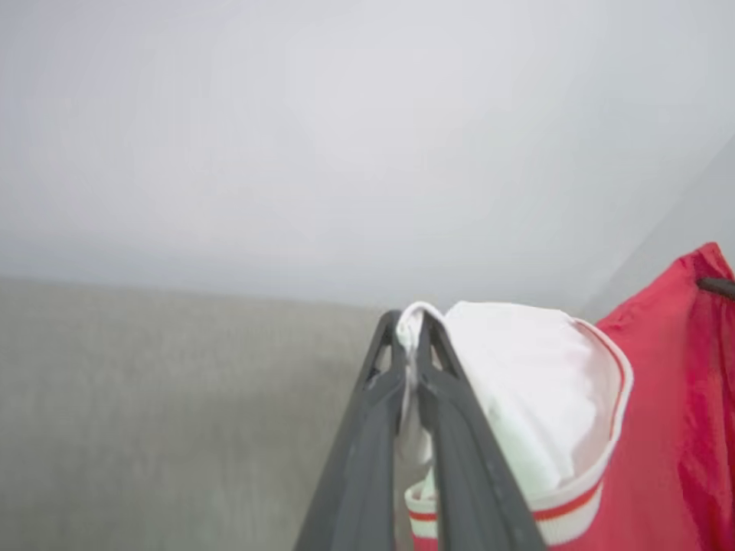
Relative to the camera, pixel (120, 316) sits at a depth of 31.1 cm.
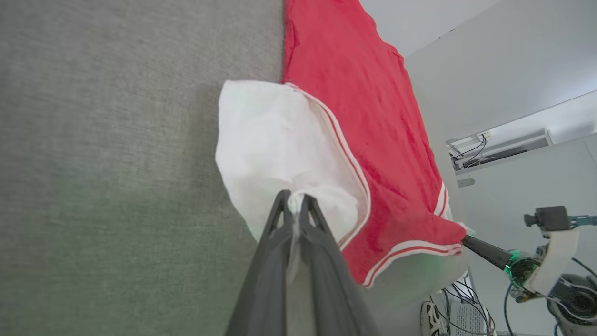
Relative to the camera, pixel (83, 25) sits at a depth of 11.5 cm.
